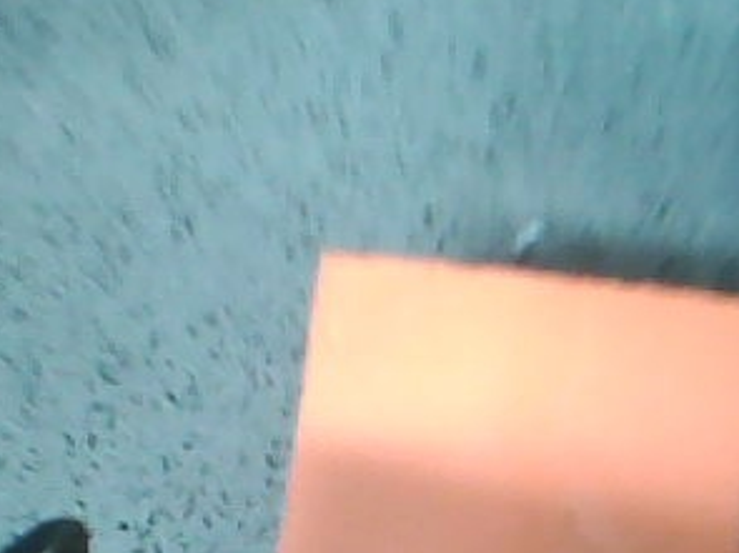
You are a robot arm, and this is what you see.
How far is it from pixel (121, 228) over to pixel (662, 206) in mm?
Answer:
100 millimeters
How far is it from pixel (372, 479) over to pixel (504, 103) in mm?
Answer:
91 millimeters
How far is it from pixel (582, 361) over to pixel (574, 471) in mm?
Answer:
14 millimeters
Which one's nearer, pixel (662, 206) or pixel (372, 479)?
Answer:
Pixel (372, 479)
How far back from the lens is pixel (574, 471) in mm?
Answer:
153 millimeters
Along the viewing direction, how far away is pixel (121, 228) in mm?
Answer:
236 millimeters
